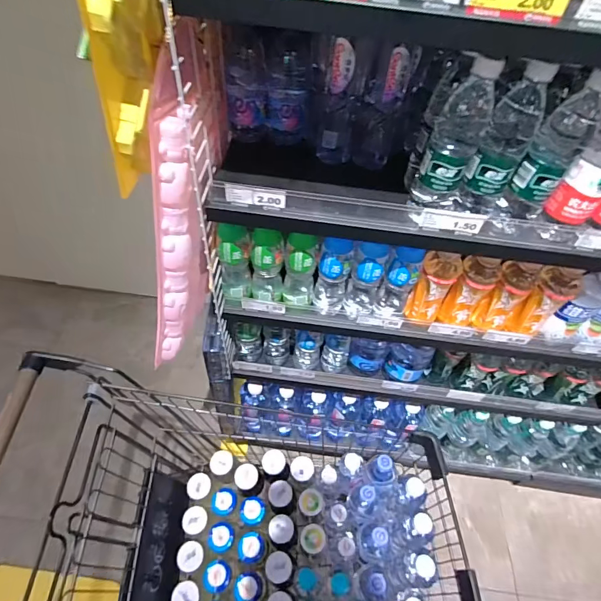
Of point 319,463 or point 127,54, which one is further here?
point 319,463

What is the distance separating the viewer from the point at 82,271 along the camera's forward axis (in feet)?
5.792

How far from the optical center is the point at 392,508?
2.418 feet

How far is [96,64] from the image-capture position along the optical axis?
1.176 ft

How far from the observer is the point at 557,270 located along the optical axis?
667 mm

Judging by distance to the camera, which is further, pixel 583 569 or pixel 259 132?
pixel 583 569

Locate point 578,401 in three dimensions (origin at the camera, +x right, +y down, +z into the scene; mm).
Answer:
(680, 247, 933)

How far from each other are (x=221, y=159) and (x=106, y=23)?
0.318 meters

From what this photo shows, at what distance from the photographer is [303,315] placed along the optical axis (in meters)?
0.792

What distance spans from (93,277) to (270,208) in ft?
4.961

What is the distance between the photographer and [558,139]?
0.487 meters

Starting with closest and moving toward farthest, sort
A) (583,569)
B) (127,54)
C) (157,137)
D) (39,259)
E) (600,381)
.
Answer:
(127,54), (157,137), (600,381), (583,569), (39,259)

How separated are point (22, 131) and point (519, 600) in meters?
2.221

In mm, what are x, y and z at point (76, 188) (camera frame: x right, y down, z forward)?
(-943, -471, 1602)

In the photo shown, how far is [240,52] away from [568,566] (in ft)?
5.224

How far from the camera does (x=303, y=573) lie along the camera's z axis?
695mm

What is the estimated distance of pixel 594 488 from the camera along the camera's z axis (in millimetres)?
1224

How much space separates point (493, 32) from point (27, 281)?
1859 mm

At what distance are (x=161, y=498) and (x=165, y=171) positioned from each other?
0.617 m

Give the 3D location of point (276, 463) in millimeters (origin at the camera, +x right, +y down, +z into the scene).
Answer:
(-50, 342, 798)

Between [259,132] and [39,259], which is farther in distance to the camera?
[39,259]

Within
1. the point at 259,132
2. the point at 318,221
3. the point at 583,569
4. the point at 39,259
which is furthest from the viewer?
the point at 39,259

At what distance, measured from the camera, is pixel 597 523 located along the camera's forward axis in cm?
120.3
